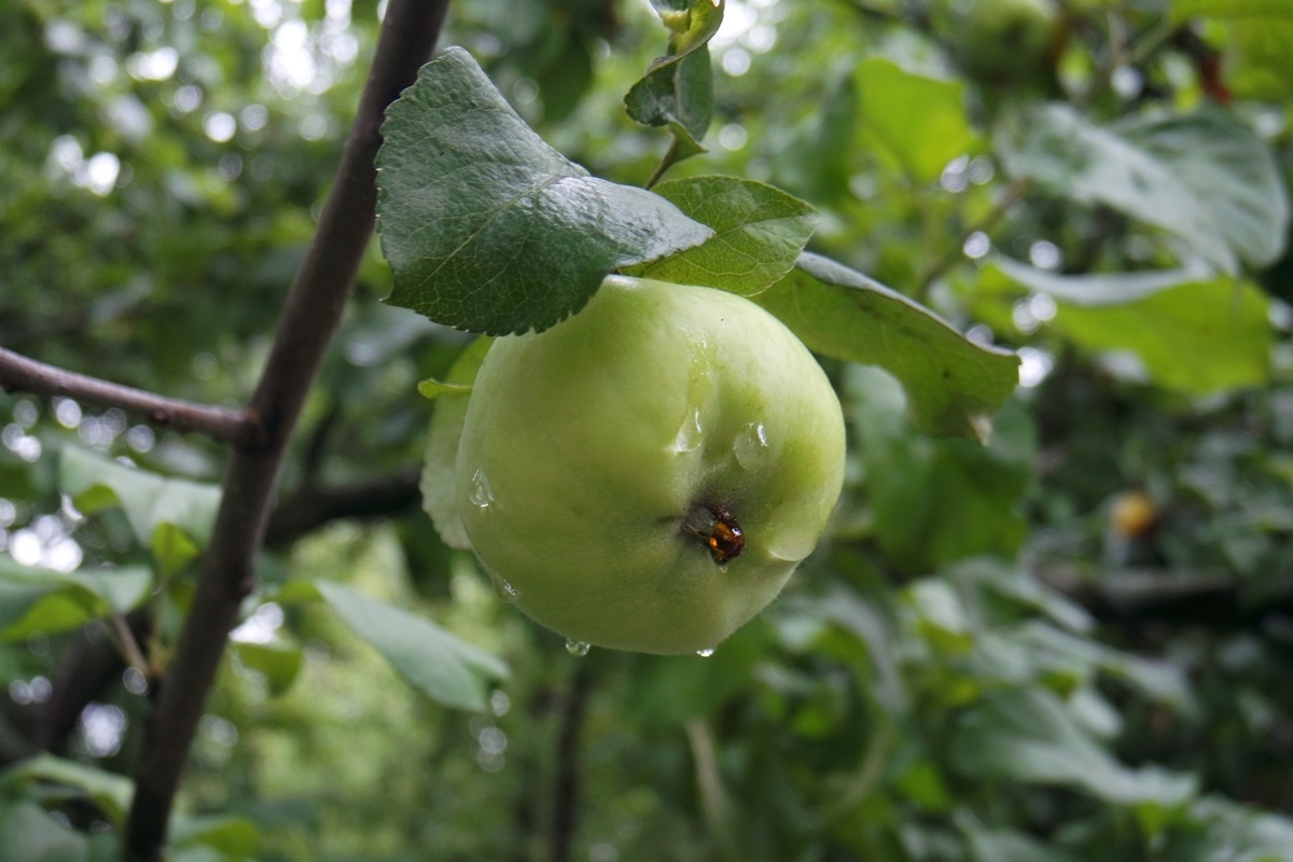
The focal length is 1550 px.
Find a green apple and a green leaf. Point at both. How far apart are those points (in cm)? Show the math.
Green apple: pixel (648, 467), depth ≈ 26.9 cm
Green leaf: pixel (502, 211), depth ≈ 26.3 cm
Gap in the image plane ≈ 5.0 cm
Depth gap = 26.9 - 26.3 = 0.6 cm
Distance = √(gap in the image plane² + depth gap²) = √(5.0² + 0.6²) = 5.0 cm
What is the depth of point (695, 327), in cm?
27.5
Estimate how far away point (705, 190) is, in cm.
29.4
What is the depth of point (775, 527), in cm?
29.4
